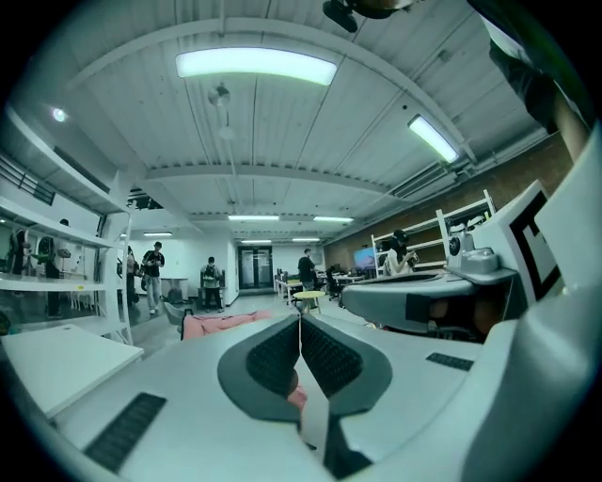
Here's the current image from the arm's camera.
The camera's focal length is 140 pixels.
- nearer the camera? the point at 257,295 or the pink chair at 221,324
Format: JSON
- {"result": "pink chair at 221,324"}
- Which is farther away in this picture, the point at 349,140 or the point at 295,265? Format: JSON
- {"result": "point at 295,265"}
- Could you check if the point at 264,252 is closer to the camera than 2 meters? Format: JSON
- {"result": false}
